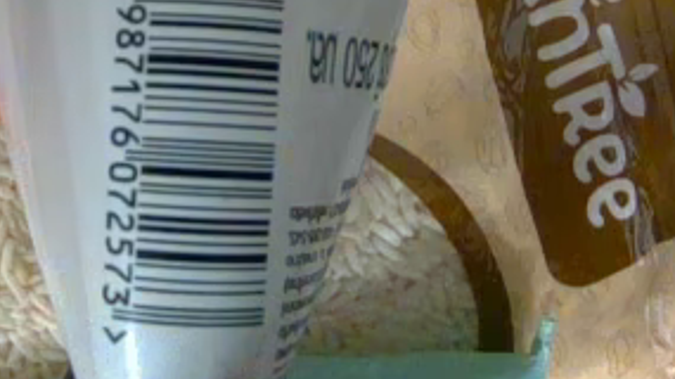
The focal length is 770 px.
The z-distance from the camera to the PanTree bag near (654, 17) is 12.2 cm.
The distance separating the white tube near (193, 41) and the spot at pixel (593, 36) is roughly 8.1 cm.
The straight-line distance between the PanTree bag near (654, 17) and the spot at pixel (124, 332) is 9.5 cm.
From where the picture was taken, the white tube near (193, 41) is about 5.7 cm away.
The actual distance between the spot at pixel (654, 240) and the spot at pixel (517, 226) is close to 2.3 cm.
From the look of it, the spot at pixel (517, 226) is 12.7 cm from the camera.
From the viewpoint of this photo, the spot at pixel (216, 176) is 6.0 cm away.
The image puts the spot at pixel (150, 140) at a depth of 5.9 cm.
